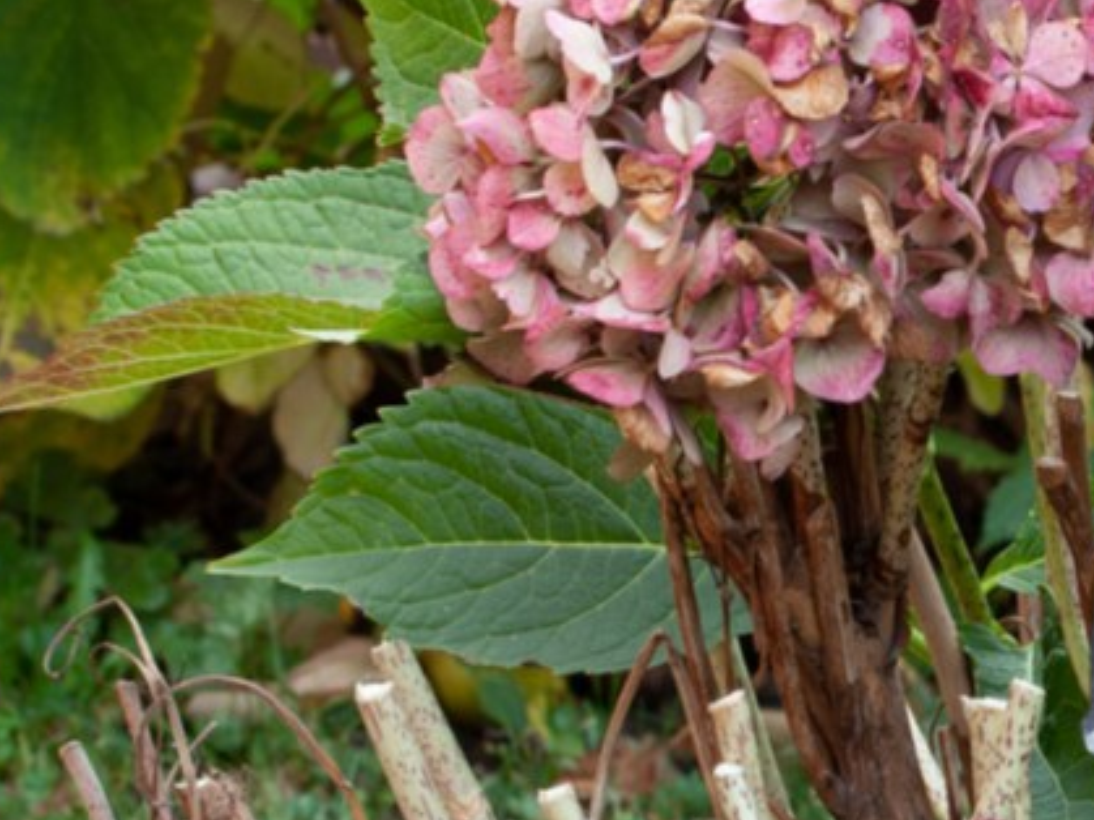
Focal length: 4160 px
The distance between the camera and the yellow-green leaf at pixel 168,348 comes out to 96 cm.
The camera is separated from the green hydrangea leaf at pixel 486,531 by 100 cm.
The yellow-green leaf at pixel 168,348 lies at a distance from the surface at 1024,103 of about 21 cm.
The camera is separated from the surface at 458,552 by 99 cm.
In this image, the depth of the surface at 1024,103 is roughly 94 cm.
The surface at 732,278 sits 92 cm from the camera.
